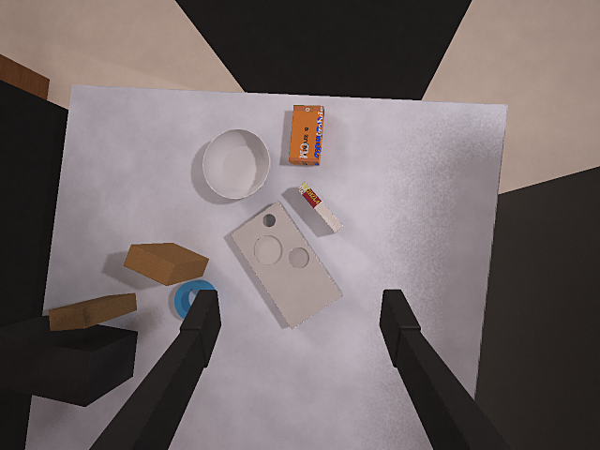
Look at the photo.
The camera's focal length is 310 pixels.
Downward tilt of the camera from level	80°
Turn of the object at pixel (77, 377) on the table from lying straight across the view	6°
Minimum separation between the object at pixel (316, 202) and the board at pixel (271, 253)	2.8 cm
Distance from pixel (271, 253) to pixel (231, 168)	12.4 cm
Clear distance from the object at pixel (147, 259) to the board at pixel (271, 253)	4.8 cm
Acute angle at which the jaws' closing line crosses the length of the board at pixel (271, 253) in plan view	55°
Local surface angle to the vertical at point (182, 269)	0°
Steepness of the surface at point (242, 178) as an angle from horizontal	0°
